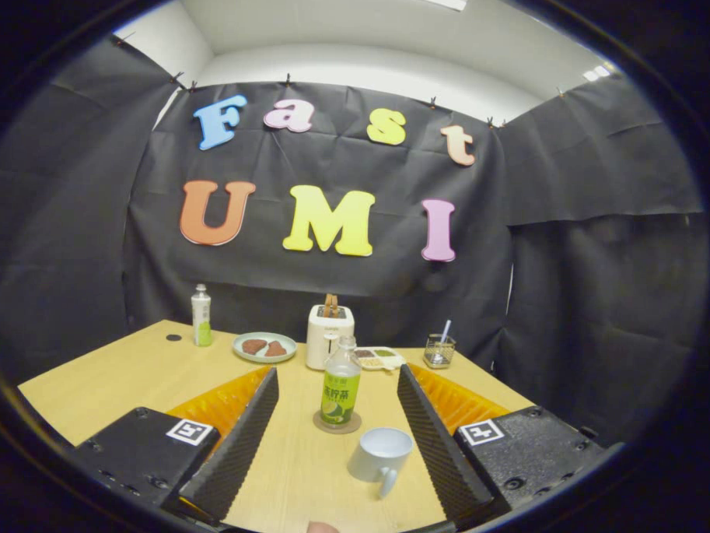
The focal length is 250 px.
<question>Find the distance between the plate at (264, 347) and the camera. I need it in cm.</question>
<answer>approximately 72.6 cm</answer>
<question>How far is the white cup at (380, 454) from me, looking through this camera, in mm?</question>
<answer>approximately 224 mm</answer>
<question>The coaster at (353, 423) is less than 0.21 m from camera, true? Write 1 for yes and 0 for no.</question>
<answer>0</answer>
